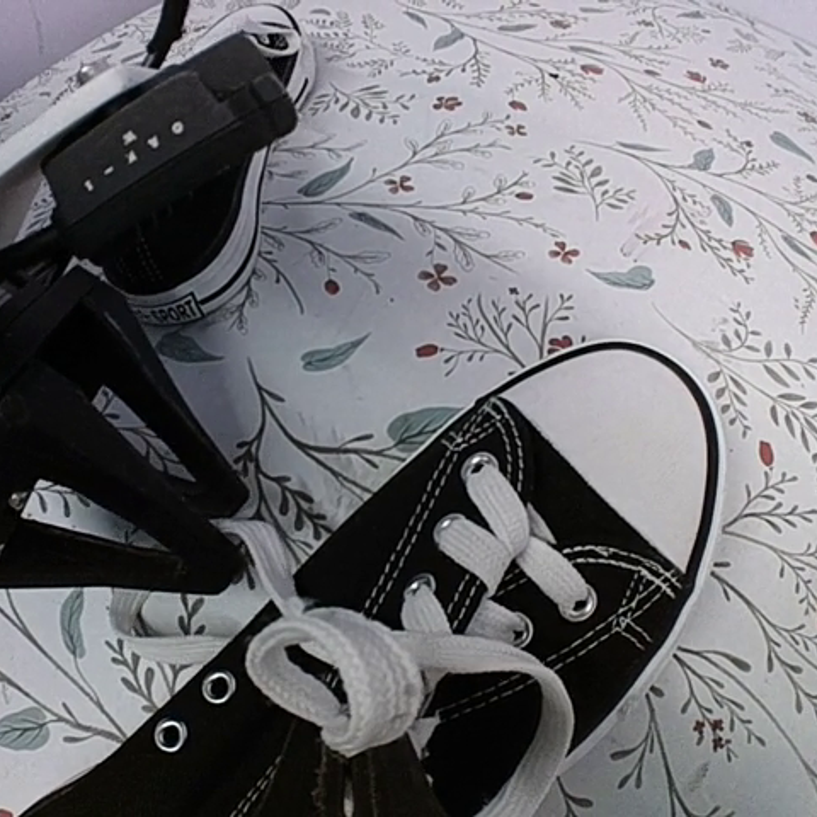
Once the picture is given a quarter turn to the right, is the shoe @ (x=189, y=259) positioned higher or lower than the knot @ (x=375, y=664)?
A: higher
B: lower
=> A
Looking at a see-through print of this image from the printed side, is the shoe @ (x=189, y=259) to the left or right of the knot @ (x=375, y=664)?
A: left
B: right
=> A
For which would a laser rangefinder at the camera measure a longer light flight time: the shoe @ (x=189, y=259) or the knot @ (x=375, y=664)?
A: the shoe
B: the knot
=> A
